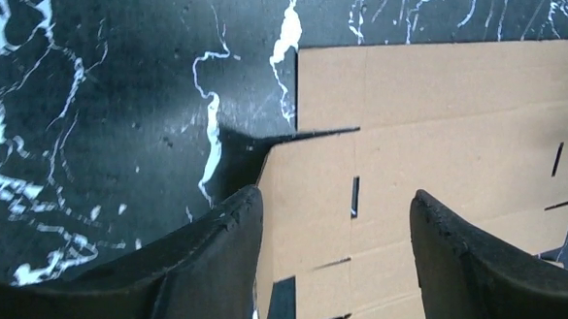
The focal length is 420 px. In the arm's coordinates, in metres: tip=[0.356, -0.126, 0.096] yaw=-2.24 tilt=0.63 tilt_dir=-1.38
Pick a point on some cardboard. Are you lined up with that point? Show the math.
Cardboard: pixel (495, 128)
Spot straight below the gripper: (266, 115)
Error right in the image ≈ 0.160 m
Error up in the image ≈ -0.033 m
Image right, in the arm's axes = (cos(yaw), sin(yaw)) = (cos(-2.24), sin(-2.24)) = (-0.620, -0.784)
Image up, in the arm's axes = (-sin(yaw), cos(yaw)) = (0.784, -0.620)
Move = error right * image right + error up * image up = 0.160 * (-0.620, -0.784) + (-0.033) * (0.784, -0.620) = (-0.125, -0.105) m
Goal = tip + move = (0.356, -0.126) + (-0.125, -0.105) = (0.231, -0.231) m
Length of the move = sqrt((-0.125)^2 + (-0.105)^2) = 0.163 m
Lined up (within 0.02 m)? 0.163 >= 0.02, so no
